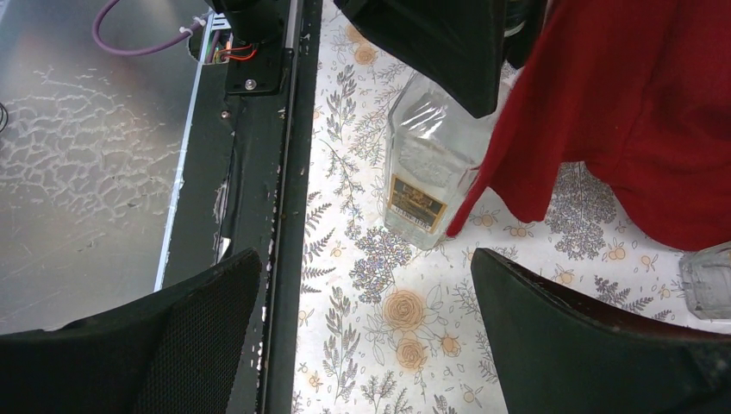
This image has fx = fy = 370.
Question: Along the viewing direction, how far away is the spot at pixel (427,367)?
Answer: Around 36cm

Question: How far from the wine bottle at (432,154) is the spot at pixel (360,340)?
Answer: Around 22cm

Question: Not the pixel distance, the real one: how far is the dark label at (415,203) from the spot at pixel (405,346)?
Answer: Around 16cm

